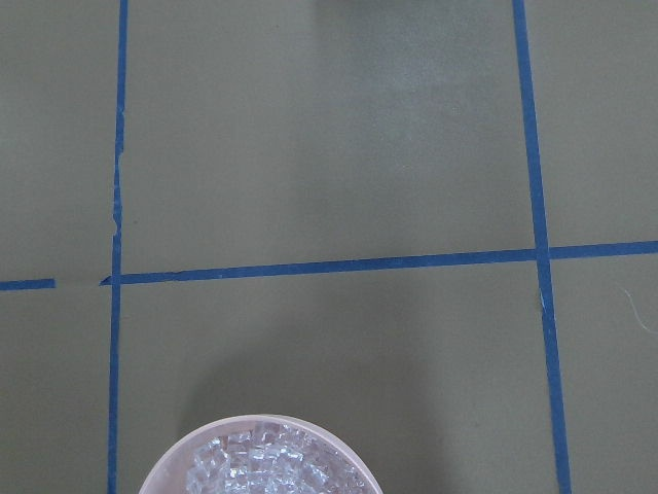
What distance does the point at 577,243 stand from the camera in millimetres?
396

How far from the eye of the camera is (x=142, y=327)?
470 mm

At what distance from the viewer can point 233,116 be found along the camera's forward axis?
47.6 cm

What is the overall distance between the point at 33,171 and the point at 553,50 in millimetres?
539

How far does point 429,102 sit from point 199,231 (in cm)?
25.1

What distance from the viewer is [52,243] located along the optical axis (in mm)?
503

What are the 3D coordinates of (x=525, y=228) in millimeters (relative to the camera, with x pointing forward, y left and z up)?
(406, -167, 14)

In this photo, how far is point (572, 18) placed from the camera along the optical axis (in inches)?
16.46

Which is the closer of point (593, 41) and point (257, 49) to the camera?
point (593, 41)

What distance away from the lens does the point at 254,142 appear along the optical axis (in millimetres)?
468

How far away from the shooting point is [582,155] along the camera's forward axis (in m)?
0.403

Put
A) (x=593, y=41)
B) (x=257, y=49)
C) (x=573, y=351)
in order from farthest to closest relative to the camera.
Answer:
1. (x=257, y=49)
2. (x=593, y=41)
3. (x=573, y=351)

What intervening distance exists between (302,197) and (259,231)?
5.3 cm

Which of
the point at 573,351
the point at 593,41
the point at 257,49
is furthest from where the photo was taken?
the point at 257,49

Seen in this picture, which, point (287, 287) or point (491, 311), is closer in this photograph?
point (491, 311)

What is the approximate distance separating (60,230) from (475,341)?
43.3cm

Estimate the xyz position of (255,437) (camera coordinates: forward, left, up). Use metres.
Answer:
(0.366, 0.057, -0.148)

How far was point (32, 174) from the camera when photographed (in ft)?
1.704

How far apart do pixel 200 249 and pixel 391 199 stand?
191mm

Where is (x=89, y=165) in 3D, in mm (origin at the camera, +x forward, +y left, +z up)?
(505, 255, 85)

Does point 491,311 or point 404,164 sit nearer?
point 491,311

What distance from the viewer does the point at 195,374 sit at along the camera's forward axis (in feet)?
1.487

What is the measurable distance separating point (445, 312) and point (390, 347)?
57mm
